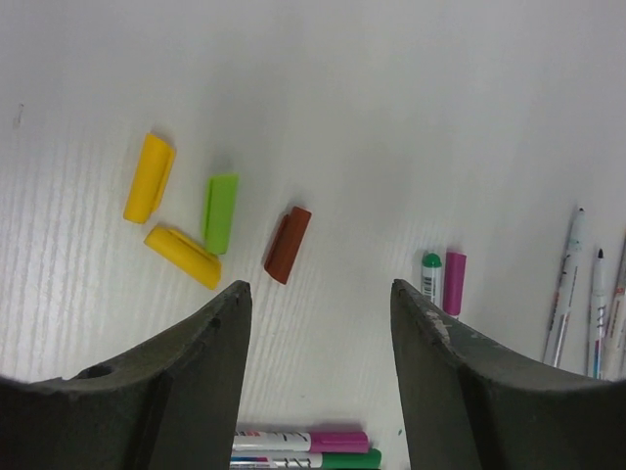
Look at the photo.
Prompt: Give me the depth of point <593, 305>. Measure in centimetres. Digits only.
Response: 32.2

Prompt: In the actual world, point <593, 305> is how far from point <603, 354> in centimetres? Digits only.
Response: 4.9

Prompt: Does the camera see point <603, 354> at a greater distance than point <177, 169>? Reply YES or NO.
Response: YES

